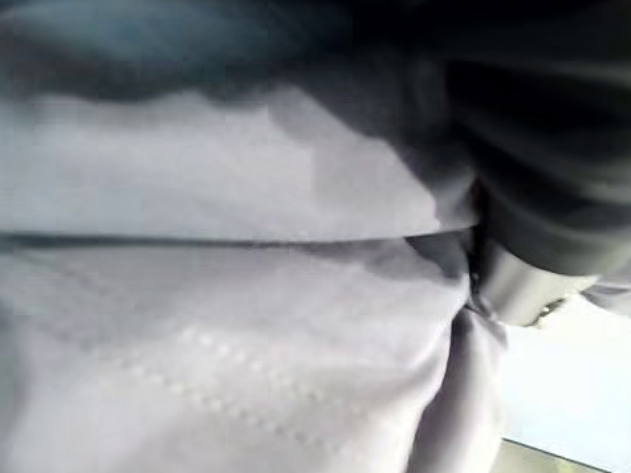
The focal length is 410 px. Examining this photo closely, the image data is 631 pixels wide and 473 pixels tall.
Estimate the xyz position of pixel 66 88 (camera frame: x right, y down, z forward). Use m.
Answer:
(-0.036, -0.022, 0.065)

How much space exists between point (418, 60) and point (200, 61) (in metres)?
0.035

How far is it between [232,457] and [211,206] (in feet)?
0.147

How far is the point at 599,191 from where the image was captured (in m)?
0.058

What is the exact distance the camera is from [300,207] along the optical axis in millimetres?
71

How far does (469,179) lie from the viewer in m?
0.072

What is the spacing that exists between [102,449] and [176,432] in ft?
0.035

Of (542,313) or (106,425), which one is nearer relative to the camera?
(106,425)

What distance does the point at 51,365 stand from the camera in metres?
0.069

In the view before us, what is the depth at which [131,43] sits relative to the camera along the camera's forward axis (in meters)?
0.068

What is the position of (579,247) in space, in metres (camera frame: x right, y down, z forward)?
(0.045, 0.002, 0.066)

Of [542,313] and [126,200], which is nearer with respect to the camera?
[126,200]

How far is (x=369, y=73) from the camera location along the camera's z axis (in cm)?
6.8

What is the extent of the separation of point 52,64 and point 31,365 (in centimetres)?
4.5

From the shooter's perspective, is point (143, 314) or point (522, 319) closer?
point (143, 314)

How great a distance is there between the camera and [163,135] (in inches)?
2.51

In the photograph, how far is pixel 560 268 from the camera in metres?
0.070

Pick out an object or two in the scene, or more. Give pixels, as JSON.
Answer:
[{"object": "grey cloth", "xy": [195, 330]}]
